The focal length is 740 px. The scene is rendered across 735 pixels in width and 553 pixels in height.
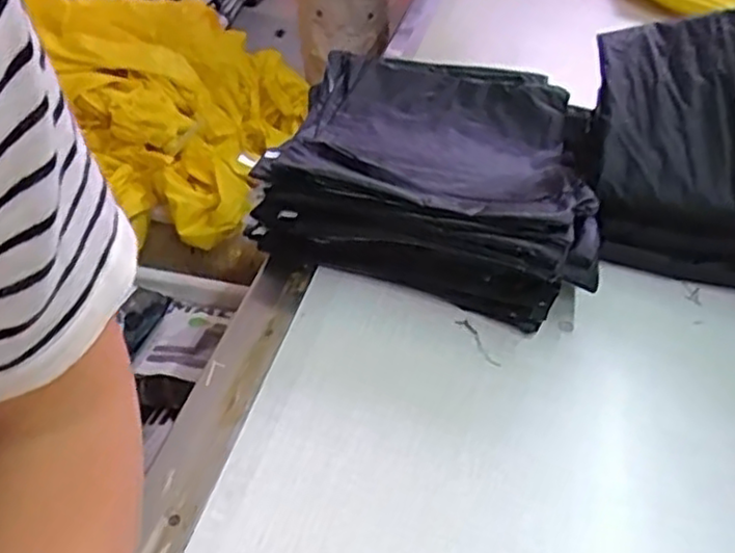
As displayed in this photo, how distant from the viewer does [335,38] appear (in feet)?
5.446

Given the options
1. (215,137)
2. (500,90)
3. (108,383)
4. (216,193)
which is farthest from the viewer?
(215,137)

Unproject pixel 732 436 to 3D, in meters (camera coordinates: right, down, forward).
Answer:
(0.294, 0.129, 0.593)

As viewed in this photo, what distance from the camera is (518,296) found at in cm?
63.8

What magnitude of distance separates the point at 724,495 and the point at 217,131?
1.211 metres

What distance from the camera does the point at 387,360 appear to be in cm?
61.9

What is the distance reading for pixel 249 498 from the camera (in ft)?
1.657

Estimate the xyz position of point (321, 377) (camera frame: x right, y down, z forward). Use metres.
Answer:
(-0.037, 0.082, 0.592)

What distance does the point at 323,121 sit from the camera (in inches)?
32.44

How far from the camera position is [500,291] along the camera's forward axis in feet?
2.105

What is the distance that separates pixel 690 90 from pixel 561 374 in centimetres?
41.9

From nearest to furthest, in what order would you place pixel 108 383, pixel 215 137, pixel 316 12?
pixel 108 383 → pixel 215 137 → pixel 316 12

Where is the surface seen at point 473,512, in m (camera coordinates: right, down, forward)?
(0.075, 0.166, 0.516)

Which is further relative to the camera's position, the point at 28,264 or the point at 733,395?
the point at 733,395

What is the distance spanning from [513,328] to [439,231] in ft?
0.357

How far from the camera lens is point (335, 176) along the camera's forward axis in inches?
26.01

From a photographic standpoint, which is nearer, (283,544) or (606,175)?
(283,544)

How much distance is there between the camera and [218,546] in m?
0.477

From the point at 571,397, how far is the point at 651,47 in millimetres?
443

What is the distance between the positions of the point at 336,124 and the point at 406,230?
0.243 meters

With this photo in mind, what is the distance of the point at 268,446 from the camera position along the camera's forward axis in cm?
54.0

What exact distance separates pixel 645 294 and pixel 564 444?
20.4 centimetres

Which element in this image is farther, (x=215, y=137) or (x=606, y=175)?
(x=215, y=137)
